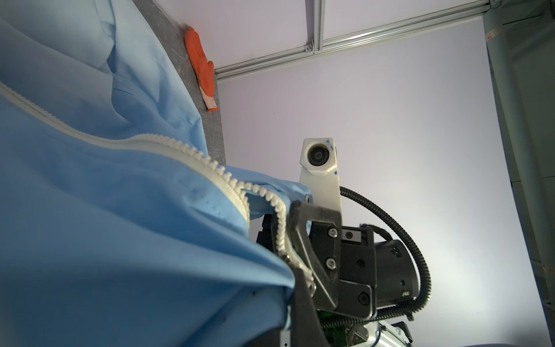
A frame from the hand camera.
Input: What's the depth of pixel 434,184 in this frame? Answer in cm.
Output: 66.3 cm
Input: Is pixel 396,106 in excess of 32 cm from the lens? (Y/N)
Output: Y
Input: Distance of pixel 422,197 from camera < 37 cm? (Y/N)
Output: N
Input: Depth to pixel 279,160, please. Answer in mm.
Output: 739 mm
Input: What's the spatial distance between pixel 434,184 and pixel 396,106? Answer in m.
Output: 0.284 m
